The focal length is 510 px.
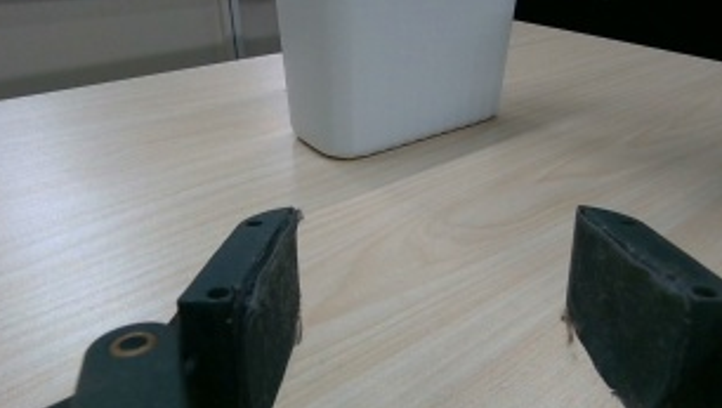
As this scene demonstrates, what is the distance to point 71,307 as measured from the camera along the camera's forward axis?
0.196 m

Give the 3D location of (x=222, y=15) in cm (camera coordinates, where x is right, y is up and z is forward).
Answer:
(-42.0, 58.0, 160.0)

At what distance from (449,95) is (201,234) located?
170mm

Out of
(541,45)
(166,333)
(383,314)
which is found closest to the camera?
(166,333)

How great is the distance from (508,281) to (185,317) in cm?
15.8

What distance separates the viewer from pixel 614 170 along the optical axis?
0.940 ft

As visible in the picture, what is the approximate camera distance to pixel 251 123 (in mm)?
355

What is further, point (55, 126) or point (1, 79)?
point (1, 79)

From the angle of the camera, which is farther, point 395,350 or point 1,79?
point 1,79

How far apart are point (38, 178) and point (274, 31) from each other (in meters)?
1.528

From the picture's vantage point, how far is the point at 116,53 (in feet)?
4.942

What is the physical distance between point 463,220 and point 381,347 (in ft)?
0.298

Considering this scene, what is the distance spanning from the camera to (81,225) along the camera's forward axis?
0.806 ft

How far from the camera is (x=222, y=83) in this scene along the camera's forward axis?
43.2cm

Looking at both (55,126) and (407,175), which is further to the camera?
(55,126)

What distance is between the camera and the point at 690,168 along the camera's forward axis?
0.287 metres

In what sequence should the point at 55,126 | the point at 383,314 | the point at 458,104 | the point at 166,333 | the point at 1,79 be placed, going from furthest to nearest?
1. the point at 1,79
2. the point at 55,126
3. the point at 458,104
4. the point at 383,314
5. the point at 166,333

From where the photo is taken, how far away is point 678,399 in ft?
0.226

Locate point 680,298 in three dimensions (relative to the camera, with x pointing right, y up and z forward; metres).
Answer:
(0.044, -0.013, 0.067)

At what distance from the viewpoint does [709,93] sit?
15.59 inches

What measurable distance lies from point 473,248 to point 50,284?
0.565 ft

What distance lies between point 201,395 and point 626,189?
25.8 cm

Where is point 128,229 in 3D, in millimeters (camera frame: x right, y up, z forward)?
(-106, -12, 242)
